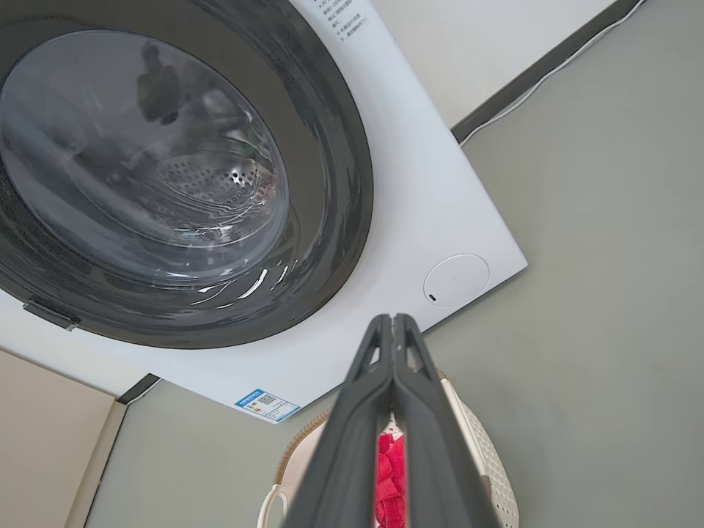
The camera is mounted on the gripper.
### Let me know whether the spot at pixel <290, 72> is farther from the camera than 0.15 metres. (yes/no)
Yes.

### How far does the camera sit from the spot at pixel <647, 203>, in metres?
0.497

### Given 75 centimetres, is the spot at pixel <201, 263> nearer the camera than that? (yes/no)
Yes.

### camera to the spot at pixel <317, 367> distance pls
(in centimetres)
65.2

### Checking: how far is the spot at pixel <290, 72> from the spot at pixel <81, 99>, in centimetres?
20.4

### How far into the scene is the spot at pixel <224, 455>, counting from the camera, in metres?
0.847

